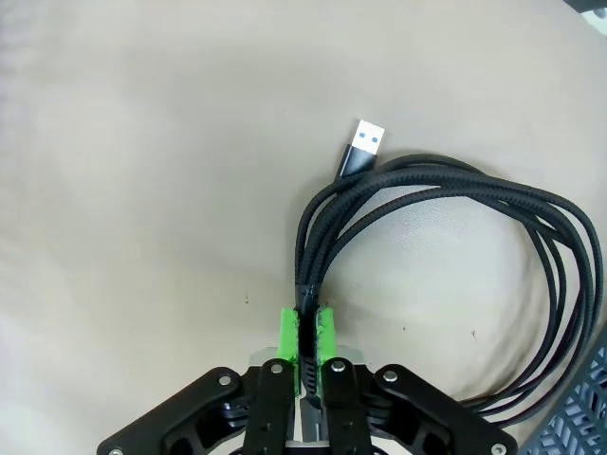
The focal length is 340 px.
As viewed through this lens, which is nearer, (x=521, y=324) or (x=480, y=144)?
(x=480, y=144)

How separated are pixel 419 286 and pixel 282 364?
3.64 inches

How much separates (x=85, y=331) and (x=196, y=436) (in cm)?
14.6

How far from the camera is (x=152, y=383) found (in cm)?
18.8

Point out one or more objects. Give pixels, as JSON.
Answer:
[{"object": "coiled cable", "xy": [455, 247]}]

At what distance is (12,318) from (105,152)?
15.7 centimetres

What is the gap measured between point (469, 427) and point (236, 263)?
4.97 inches

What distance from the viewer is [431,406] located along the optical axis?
0.271ft

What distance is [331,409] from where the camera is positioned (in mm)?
84

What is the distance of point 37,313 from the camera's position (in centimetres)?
17.9

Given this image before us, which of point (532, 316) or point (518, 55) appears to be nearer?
point (518, 55)

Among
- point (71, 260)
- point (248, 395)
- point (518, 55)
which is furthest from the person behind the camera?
point (71, 260)

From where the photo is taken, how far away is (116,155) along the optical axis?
6.03 inches

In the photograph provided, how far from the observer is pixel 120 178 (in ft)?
0.51

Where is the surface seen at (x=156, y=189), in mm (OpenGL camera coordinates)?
(-72, 23, -157)

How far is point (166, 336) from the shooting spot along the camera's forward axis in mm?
178

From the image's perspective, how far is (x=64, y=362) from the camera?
0.19 meters

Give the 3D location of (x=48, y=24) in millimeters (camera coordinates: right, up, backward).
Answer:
(-151, 125, -132)
